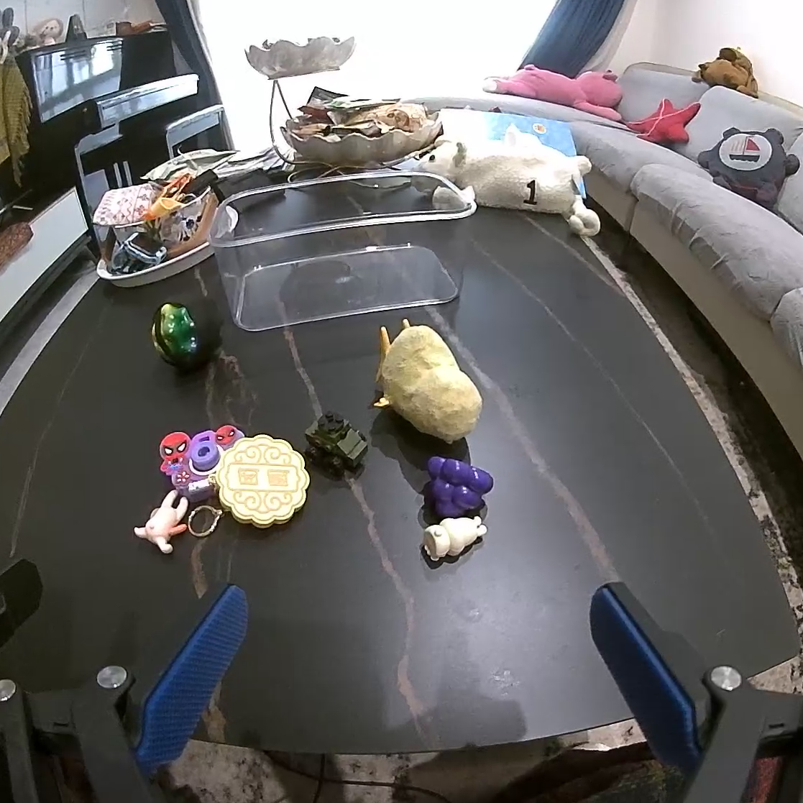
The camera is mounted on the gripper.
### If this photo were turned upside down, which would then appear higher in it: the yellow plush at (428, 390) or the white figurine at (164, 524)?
the white figurine

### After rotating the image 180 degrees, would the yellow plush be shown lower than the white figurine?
yes

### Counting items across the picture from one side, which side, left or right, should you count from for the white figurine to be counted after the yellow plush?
right

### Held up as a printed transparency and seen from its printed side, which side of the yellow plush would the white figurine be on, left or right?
left

